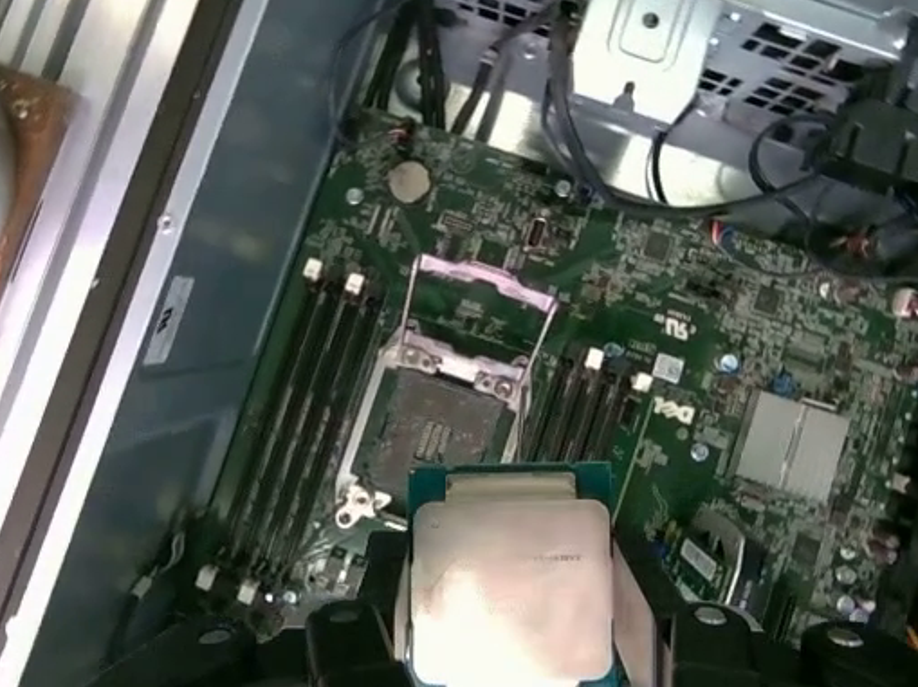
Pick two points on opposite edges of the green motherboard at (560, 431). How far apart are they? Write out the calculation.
Real span ≈ 30.0 cm
Edge pixels: (272, 336), (876, 535)
Span in the image = √((876 − 272)² + (535 − 336)²) = 636 px
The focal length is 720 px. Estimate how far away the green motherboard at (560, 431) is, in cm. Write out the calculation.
Depth = focal length × real span ÷ span in the image = 720 × 30.0 ÷ 636 = 34.0 cm
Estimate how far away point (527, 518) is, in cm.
15.1
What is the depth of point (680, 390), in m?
0.339
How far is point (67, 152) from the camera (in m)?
0.371
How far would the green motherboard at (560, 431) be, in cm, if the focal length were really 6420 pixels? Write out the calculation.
Depth = focal length × real span ÷ span in the image = 6420 × 30.0 ÷ 636 = 302.8 cm
